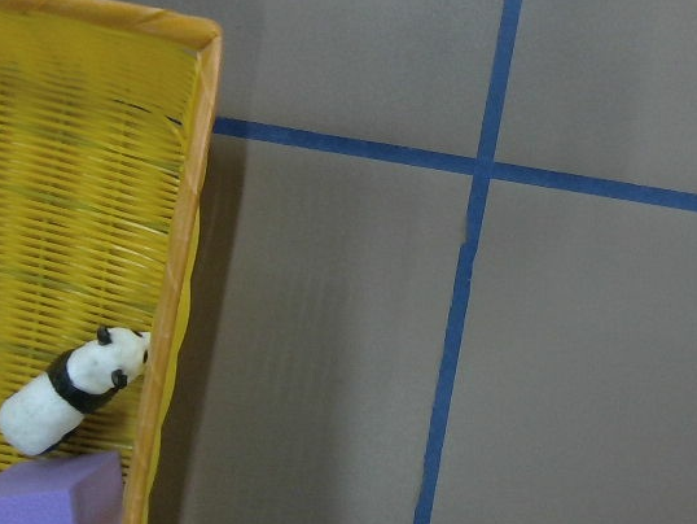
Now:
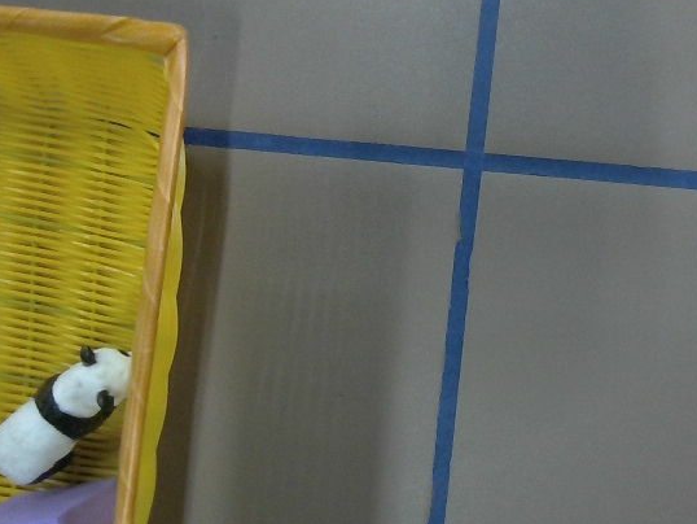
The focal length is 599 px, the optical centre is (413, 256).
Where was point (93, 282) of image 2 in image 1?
[105, 261]
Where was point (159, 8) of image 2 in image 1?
out of view
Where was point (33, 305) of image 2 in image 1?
[41, 279]
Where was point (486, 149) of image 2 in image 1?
[496, 158]
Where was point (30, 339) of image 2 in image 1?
[37, 312]
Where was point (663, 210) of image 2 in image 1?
[656, 227]
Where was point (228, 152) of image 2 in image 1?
[246, 142]
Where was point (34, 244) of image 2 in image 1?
[45, 220]
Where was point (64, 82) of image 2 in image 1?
[87, 63]
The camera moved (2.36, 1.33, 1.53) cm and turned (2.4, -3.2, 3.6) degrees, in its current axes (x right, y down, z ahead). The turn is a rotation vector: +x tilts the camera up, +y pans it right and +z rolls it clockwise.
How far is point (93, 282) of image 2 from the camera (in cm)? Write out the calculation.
Match in image 1: (105, 261)
Lens distortion: small
Without the rotation = (105, 261) rotated by (-2.4, 3.2, -3.6) degrees = (147, 303)
Disparity in x = 147 − 93 = 54 px
Pixels from centre = 147 − 413 = -266 px
Depth = (focal length × move right − pixels from centre × move ahead) ÷ disparity = (599 × 2.36 − (-266) × 1.53) ÷ 54 = (1413.64 − (-406.98)) ÷ 54 = 1820.62 ÷ 54 = 33.7 cm
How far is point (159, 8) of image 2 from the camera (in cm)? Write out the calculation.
Match in image 1: out of view, so can't triangulate
Depth ≈ 34.4 cm
